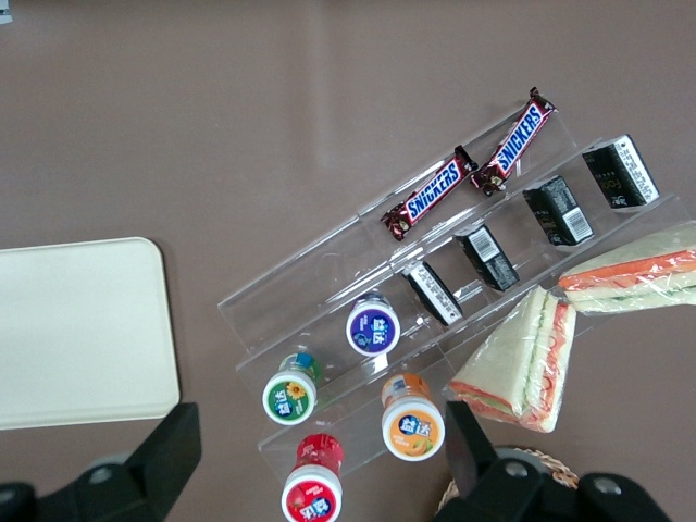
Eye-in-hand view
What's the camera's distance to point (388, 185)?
579 mm
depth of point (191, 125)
585 mm
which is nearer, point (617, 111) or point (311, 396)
Point (311, 396)
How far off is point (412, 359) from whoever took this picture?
593 mm
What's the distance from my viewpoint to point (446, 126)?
569 mm
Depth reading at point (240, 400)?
614 mm
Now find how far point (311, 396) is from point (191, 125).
407 mm
